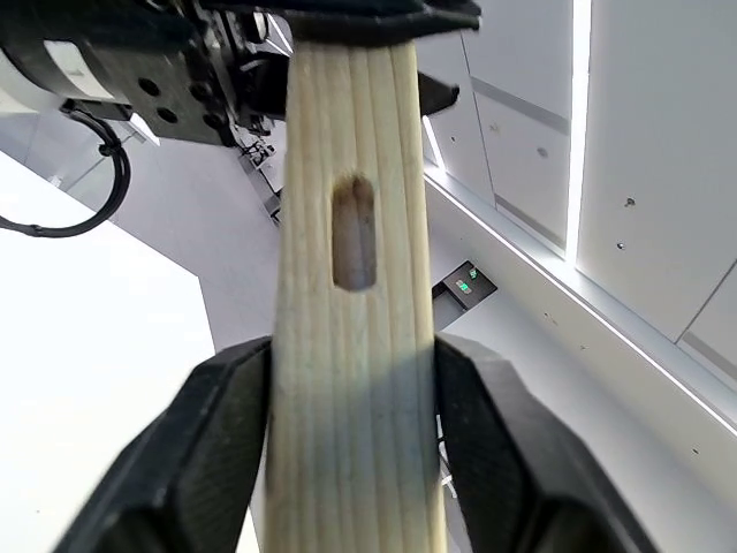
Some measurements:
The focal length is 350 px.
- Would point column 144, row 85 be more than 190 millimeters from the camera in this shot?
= no
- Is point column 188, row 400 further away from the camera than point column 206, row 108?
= no
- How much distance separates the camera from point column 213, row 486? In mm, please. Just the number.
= 61
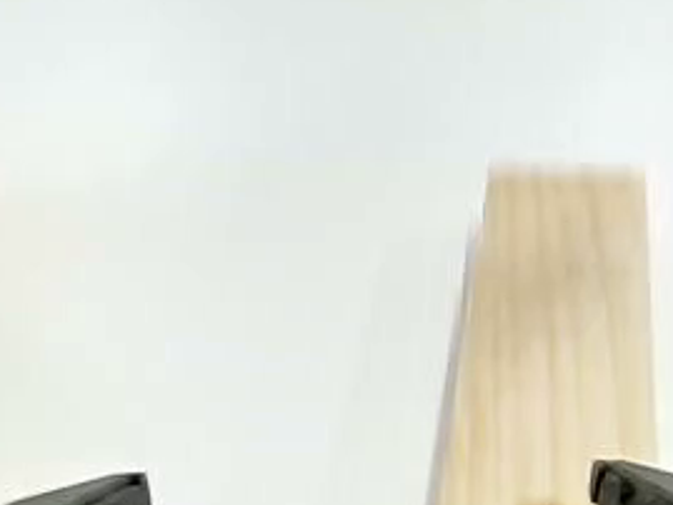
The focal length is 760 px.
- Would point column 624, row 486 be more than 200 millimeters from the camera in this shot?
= no
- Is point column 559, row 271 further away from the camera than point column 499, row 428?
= yes
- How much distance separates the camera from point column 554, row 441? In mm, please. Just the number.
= 137
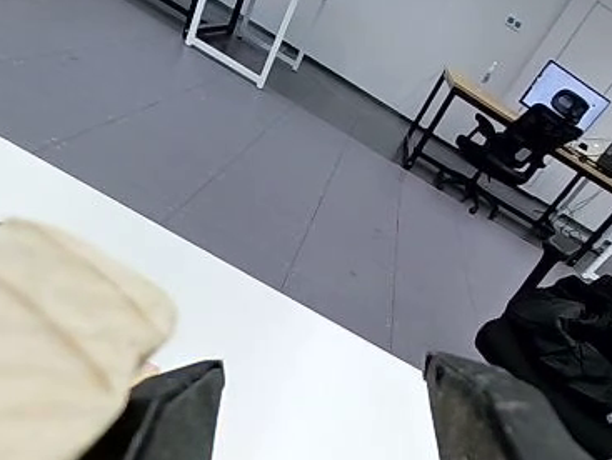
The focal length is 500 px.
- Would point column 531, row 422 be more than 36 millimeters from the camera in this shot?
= yes
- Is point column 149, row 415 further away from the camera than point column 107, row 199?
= no
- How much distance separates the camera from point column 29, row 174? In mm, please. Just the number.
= 466
